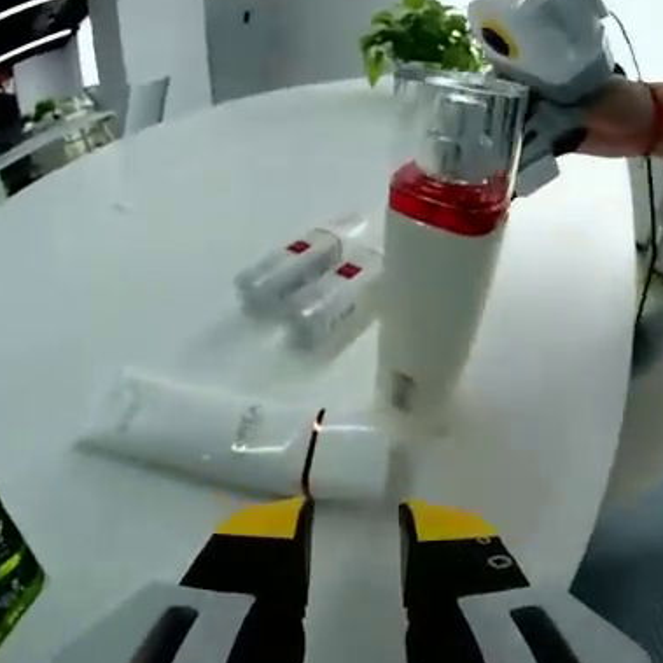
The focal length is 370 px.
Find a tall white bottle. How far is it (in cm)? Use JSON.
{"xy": [450, 196], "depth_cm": 10.5}
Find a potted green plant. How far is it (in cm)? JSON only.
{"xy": [422, 30], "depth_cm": 74.4}
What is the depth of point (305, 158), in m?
0.499
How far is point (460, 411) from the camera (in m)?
0.199
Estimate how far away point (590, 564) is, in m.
0.131
